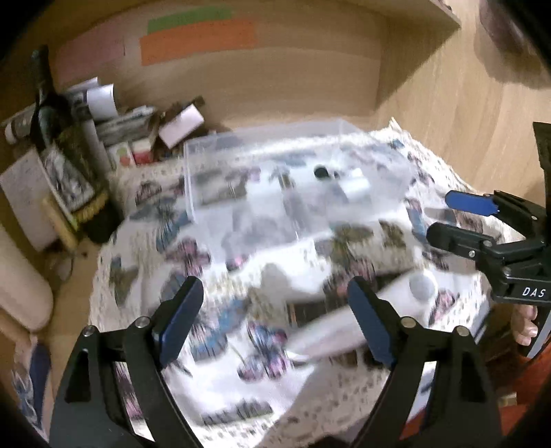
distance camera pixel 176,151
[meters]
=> 0.294
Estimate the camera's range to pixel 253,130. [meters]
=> 0.274
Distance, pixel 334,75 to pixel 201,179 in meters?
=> 0.361
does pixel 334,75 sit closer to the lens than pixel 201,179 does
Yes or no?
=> no
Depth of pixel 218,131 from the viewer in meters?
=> 0.381
